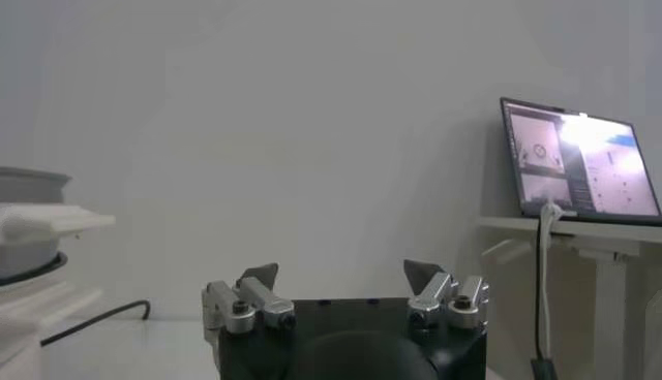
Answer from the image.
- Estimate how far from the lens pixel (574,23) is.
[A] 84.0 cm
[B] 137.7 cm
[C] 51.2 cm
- A
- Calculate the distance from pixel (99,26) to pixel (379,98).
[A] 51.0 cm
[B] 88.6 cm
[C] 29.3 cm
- A
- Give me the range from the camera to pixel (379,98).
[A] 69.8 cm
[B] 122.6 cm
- A
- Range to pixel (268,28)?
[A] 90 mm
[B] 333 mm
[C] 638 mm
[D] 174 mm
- C
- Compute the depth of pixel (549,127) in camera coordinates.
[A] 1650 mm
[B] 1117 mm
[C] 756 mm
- C
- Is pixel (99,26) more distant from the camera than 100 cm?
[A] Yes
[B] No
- B
